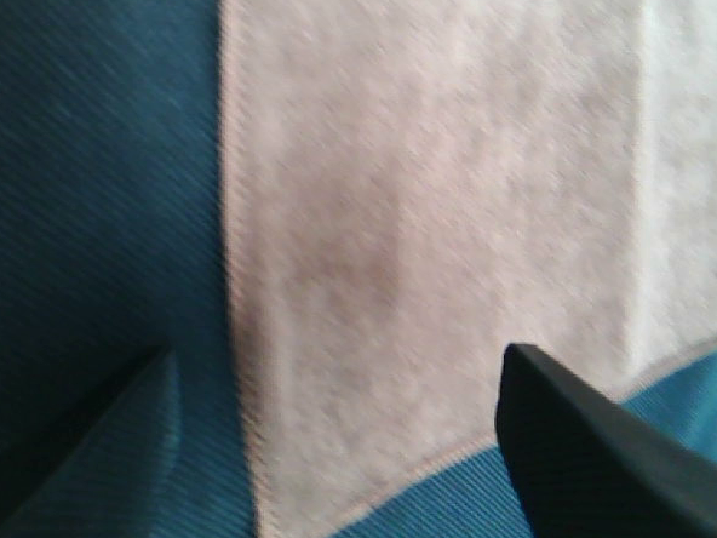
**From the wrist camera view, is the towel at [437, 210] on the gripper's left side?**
no

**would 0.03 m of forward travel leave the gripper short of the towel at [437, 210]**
yes

